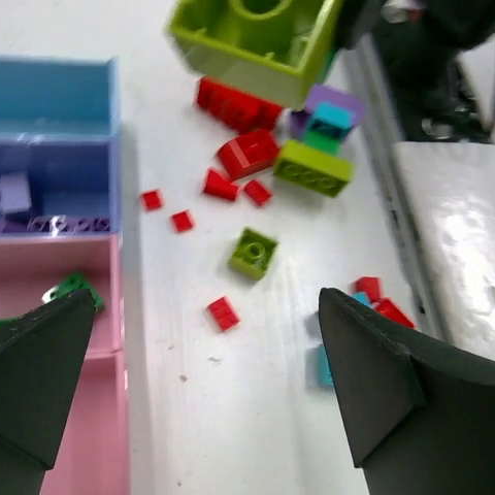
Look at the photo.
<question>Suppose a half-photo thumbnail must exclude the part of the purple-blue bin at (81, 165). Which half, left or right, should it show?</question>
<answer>right</answer>
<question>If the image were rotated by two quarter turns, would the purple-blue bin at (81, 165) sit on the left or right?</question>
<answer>right</answer>
